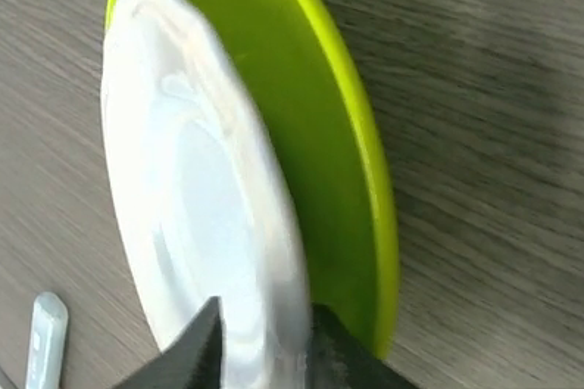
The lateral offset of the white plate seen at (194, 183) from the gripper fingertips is two centimetres left.
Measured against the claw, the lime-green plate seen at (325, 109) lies right.
